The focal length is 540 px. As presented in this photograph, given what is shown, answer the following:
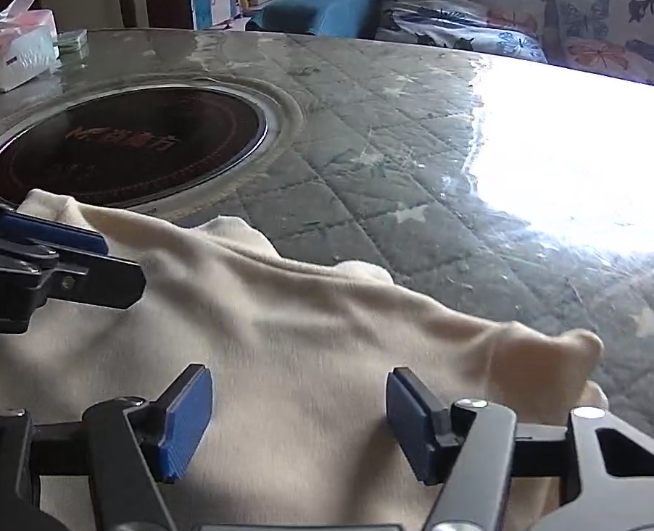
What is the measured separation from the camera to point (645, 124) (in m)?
0.43

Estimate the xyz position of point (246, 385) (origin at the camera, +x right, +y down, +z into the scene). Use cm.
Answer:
(-2.7, 4.0, 17.5)

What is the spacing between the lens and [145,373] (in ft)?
0.59

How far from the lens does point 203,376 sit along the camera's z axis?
0.398 ft

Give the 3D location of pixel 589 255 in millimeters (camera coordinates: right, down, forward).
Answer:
(142, -5, 268)

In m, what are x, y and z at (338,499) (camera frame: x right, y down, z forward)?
(0.004, 0.068, 0.145)

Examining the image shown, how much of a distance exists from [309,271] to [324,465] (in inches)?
3.46

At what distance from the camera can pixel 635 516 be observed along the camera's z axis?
0.184 ft

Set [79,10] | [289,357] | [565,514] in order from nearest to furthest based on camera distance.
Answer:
[565,514] → [289,357] → [79,10]

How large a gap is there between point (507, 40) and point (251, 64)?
136.5cm

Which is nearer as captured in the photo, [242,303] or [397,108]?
[242,303]

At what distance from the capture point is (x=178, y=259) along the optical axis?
0.23 metres

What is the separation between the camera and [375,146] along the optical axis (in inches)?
14.65

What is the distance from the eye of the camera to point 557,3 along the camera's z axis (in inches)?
64.92

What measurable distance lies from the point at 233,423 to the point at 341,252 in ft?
0.42

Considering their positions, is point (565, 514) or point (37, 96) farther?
point (37, 96)

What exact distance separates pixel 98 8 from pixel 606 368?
291.5cm

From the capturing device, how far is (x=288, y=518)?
5.46 inches

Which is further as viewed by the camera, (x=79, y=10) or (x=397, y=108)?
(x=79, y=10)

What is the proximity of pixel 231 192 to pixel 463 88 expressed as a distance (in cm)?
27.5

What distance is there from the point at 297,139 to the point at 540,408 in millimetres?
280

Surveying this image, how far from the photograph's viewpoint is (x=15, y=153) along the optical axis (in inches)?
15.59

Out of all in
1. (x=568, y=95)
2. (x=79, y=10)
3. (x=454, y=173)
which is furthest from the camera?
(x=79, y=10)
